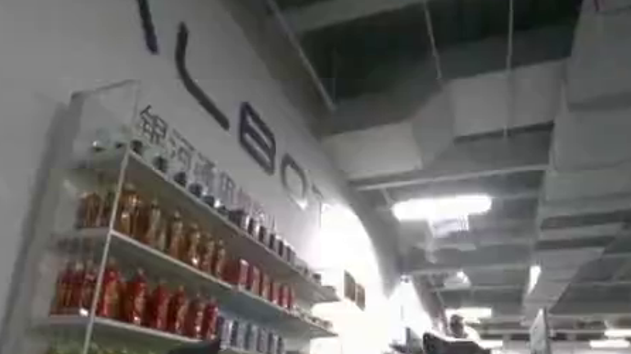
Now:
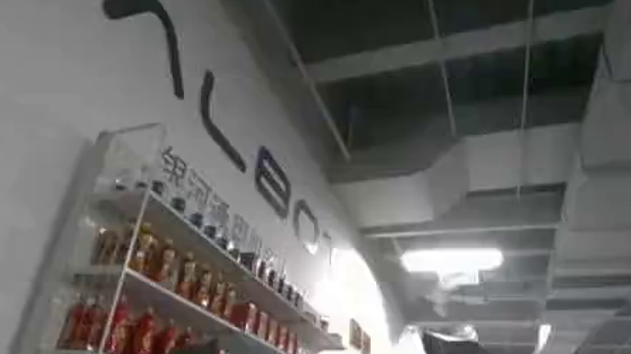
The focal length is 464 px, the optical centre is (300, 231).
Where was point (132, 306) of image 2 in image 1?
[121, 268]
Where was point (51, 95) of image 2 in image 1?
[17, 56]
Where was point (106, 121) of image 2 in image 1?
[77, 81]
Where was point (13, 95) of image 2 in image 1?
out of view
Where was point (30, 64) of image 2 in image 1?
out of view
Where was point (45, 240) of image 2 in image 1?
[27, 207]
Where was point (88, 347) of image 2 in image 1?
[80, 311]
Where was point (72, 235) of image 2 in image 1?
[53, 200]
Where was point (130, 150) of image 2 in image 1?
[106, 111]
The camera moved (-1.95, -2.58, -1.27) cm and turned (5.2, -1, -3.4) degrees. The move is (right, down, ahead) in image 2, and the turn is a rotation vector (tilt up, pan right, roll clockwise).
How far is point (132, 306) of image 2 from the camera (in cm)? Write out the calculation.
In image 1: (121, 268)
Lens distortion: small
Without the rotation = (121, 268) rotated by (-5.2, 1, 3.4) degrees = (125, 300)
Shift in x = 125 - 132 = -7 px, too small to triangulate
Depth ~ 188.9 cm
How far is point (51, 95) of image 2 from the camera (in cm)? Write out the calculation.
In image 1: (17, 56)
Lens distortion: small
Without the rotation = (17, 56) rotated by (-5.2, 1, 3.4) degrees = (46, 89)
Shift in y = 89 - 95 = -6 px, too small to triangulate
Depth ~ 194.4 cm
